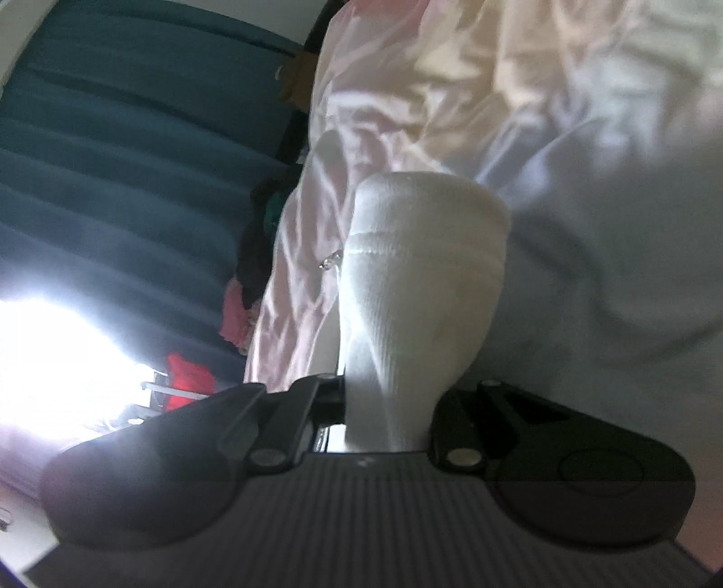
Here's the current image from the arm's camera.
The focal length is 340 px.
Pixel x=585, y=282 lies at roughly 13.3 cm from the camera.
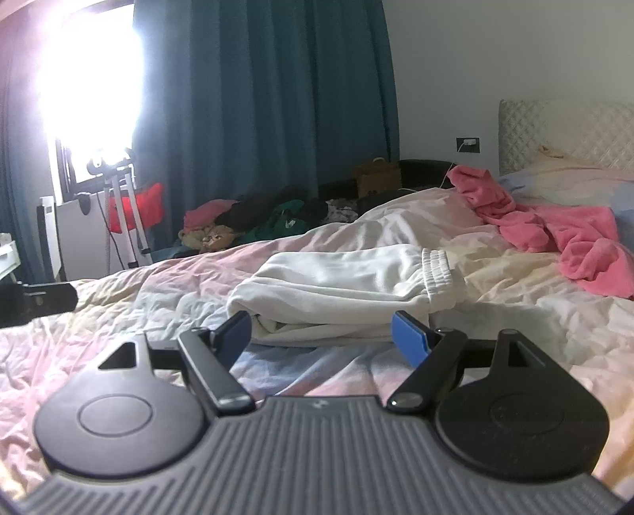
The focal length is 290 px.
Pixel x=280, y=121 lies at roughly 165.8 cm from the camera.
